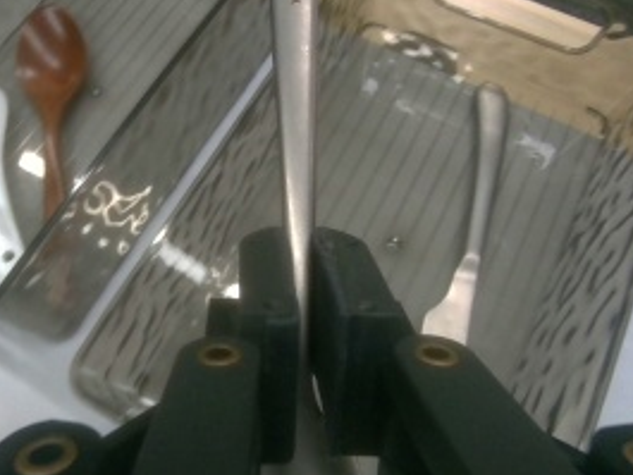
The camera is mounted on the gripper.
The distance from the red-brown lacquered spoon located at 44,79 to the steel fork located at 481,201 is 245 mm.
Seen from the camera, the steel fork located at 481,201 lies at a depth of 281 mm.
From the viewpoint of this photo, the red-brown lacquered spoon located at 44,79 is 270 mm away.
In the depth comparison of point 278,244 and point 201,3, the closer one is point 278,244.
Relative to the camera, point 536,77 sits at a depth of 299 mm.
The distance from the camera to point 447,48 is 308 mm.
